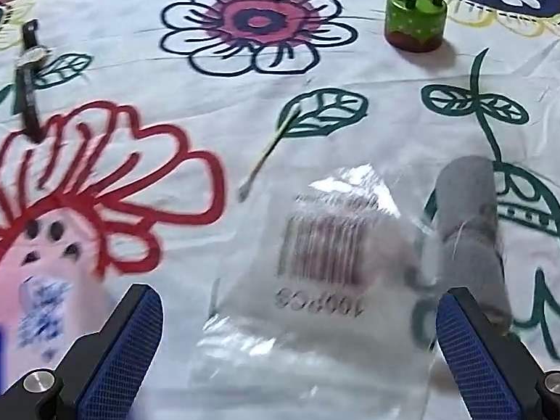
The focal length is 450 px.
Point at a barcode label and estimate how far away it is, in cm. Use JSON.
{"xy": [322, 248], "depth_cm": 17.2}
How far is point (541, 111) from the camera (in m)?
0.262
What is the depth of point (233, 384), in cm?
15.8
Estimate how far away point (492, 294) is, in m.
0.160
